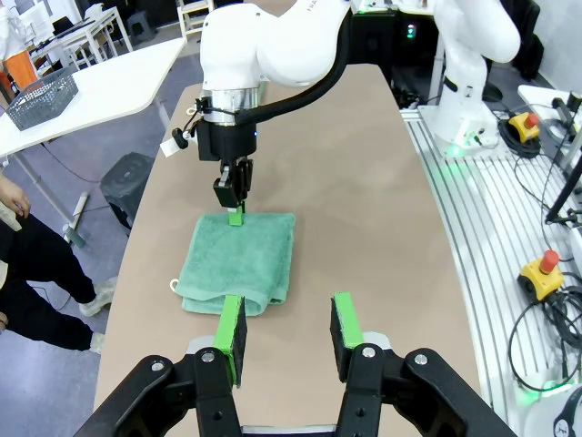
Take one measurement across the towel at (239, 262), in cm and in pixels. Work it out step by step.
True size ≈ 17.7 cm
Endpoints: (185, 259), (290, 266)
Size in the image = sqrt((290 - 185)^2 + (266 - 259)^2) = 105 px
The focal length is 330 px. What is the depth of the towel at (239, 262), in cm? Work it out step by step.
Depth = focal length * true size / size in the image = 330 * 17.7 / 105 = 55.6 cm
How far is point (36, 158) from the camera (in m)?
2.461
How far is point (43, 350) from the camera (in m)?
1.338
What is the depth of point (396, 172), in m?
0.619
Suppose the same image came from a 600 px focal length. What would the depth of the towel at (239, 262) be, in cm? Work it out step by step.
Depth = focal length * true size / size in the image = 600 * 17.7 / 105 = 101.1 cm
